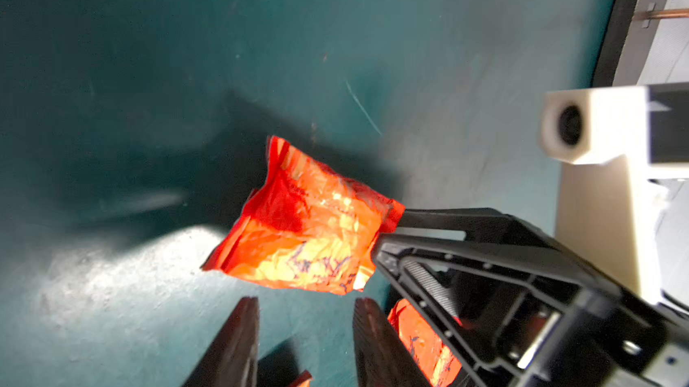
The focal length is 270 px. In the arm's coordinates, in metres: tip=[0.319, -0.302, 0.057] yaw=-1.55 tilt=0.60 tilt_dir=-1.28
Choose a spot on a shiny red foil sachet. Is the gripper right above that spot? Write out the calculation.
Shiny red foil sachet: at (304, 226)
Where the gripper would land: (285, 284)
Error right in the picture ≈ 0.010 m
Error up in the picture ≈ 0.021 m
Picture right, in the arm's axes = (cos(yaw), sin(yaw)) = (cos(-1.55), sin(-1.55)) = (0.021, -1.000)
Picture up, in the arm's axes = (-sin(yaw), cos(yaw)) = (1.000, 0.021)
Move = error right × picture right + error up × picture up = 0.010 × (0.021, -1.000) + 0.021 × (1.000, 0.021) = (0.021, -0.010) m
Target = tip + move = (0.319, -0.302) + (0.021, -0.010) = (0.340, -0.312) m
Length of the move = √(0.021² + (-0.010)²) = 0.023 m
Lined up (within 0.02 m)? 0.023 ≥ 0.02, so no
